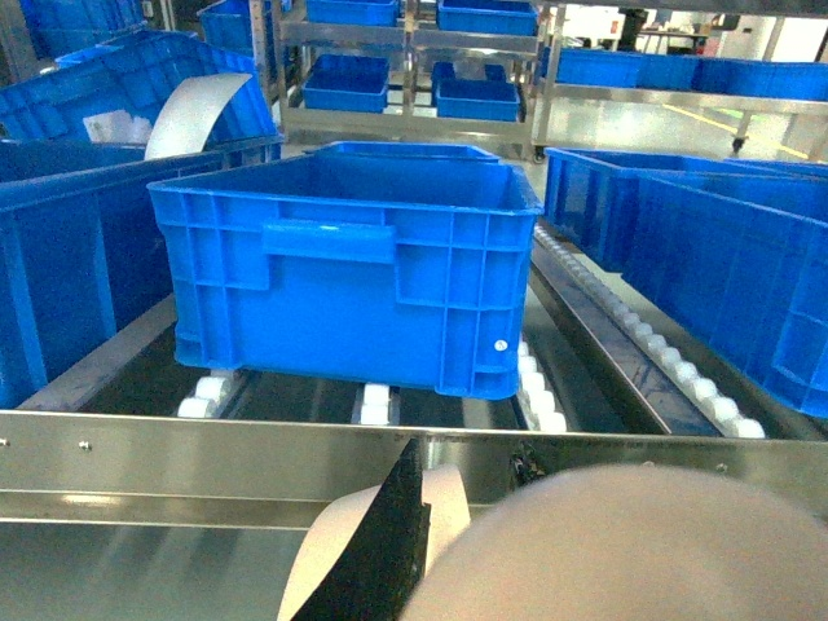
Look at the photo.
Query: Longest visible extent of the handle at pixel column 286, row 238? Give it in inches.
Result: 4.0
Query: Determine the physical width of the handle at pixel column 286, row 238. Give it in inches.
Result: 1.0
